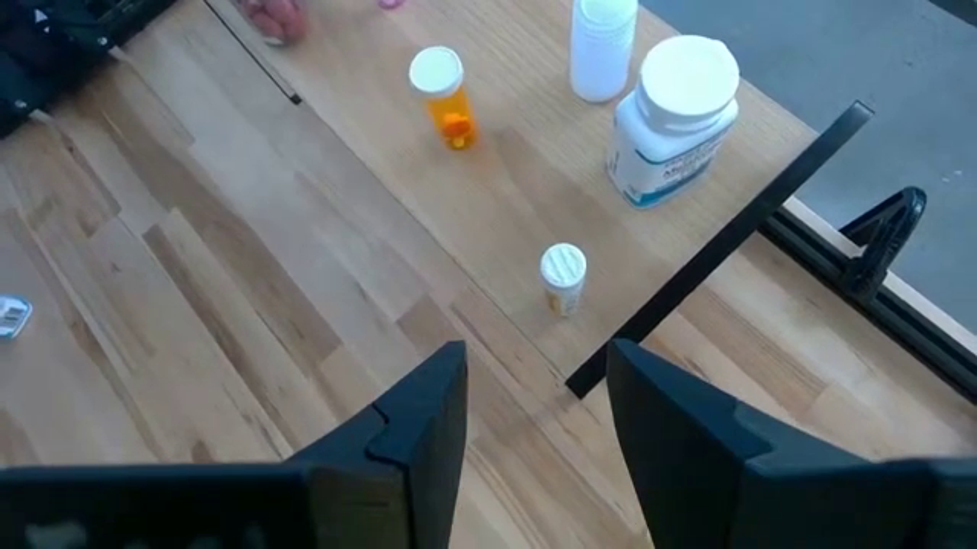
If you walked around to the far side and faced the camera, would the slim translucent white bottle at pixel column 596, row 25 be on your left or right relative to the white lid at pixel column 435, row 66?
[a] left [b] right

[a] left

If the white lid tows the white cap at pixel column 690, row 69 behind it, which way is the pair heading in the image, left or right?
[a] left [b] right

[a] left

